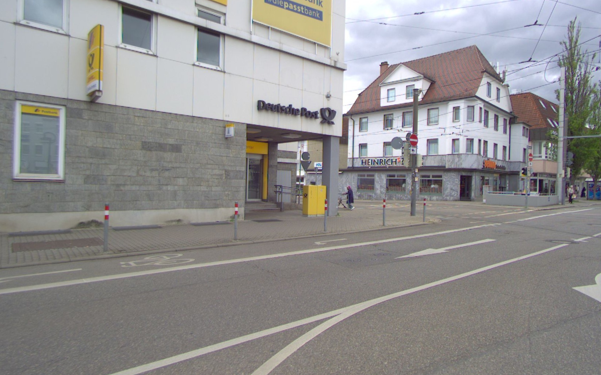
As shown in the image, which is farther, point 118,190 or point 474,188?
point 474,188

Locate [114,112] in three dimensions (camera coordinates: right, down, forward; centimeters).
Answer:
(-535, -208, 1027)

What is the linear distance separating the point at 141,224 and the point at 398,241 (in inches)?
294

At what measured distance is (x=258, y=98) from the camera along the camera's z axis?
43.8 feet

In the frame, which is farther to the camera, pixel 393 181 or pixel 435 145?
pixel 393 181

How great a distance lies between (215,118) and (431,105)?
29692 mm

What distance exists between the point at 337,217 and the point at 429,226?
349cm

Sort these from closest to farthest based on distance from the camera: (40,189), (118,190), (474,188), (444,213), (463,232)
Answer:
(40,189) < (118,190) < (463,232) < (444,213) < (474,188)

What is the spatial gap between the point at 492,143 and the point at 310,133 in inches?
1216

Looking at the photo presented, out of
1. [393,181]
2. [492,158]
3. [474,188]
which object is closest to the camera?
[474,188]

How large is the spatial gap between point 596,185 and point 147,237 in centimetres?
5414

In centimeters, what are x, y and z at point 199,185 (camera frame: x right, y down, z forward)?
(-339, -7, 1201)

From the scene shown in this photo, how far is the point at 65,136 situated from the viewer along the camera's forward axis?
31.3 feet

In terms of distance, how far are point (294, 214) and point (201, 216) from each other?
4335 mm

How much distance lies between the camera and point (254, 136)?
58.7 feet

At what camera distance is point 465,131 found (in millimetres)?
34072

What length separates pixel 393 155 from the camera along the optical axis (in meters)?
39.7

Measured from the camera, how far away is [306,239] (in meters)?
9.72

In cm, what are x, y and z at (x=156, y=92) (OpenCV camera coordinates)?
(-444, -280, 1101)

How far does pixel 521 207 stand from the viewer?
24.3 m

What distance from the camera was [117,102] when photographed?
10.3 m

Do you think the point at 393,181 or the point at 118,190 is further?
the point at 393,181

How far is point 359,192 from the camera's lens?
42.6 metres
